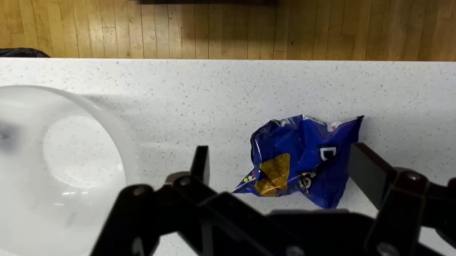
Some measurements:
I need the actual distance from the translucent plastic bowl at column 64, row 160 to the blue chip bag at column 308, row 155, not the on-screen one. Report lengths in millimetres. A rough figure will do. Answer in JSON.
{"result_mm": 331}
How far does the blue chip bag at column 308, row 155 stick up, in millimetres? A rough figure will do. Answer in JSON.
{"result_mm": 57}
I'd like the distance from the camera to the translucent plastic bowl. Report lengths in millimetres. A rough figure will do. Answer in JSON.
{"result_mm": 365}
